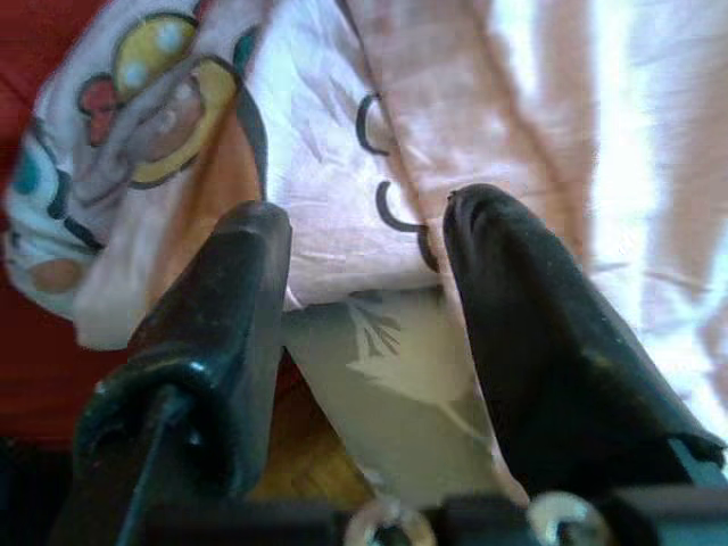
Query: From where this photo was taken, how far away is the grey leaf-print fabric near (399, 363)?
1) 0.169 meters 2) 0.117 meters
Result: 1) 0.169 meters
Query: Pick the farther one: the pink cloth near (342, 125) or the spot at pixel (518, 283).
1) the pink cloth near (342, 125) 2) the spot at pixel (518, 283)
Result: 1) the pink cloth near (342, 125)
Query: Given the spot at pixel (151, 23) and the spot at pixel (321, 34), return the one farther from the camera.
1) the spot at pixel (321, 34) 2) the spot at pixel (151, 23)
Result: 2) the spot at pixel (151, 23)
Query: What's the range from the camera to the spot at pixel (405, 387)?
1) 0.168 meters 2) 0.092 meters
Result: 1) 0.168 meters
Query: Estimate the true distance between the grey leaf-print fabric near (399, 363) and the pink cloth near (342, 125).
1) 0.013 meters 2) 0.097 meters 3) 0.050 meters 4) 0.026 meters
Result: 2) 0.097 meters
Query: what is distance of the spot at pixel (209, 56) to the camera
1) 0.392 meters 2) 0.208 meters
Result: 2) 0.208 meters
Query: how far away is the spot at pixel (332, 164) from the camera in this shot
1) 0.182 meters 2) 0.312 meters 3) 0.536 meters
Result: 1) 0.182 meters
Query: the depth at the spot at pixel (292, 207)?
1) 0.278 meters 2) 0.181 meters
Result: 2) 0.181 meters
